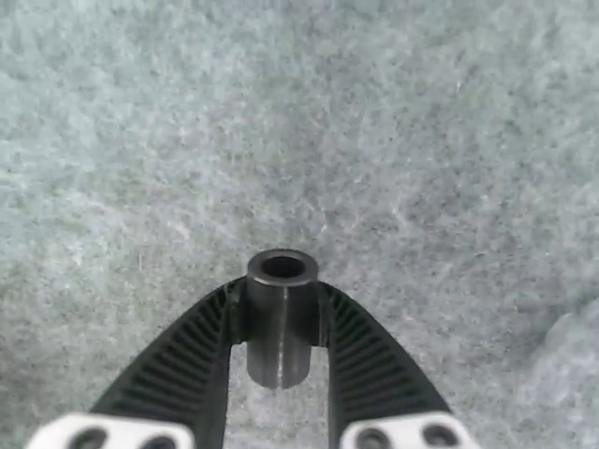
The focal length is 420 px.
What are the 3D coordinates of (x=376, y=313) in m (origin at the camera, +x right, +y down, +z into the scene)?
(0.026, 0.030, 0.138)

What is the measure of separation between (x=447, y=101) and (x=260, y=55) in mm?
56

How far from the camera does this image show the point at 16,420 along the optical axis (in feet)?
0.521

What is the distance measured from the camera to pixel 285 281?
0.108 metres

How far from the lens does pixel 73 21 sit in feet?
0.421

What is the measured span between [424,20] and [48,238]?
0.135 meters

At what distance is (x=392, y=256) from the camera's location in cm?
13.3

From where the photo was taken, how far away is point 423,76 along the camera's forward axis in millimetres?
123

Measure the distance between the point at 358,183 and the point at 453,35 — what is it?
0.049 m

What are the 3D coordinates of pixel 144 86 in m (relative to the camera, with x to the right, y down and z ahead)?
(-0.046, -0.041, 0.130)

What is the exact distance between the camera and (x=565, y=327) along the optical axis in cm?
13.0

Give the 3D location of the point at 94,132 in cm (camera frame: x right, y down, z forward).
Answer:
(-6.3, -2.8, 13.3)

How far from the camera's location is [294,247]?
5.30 inches

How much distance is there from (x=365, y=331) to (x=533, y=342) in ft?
0.227

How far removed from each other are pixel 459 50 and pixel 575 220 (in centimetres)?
6.1

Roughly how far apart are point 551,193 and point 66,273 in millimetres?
156

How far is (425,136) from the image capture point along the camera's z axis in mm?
125

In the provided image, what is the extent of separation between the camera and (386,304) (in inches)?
5.37
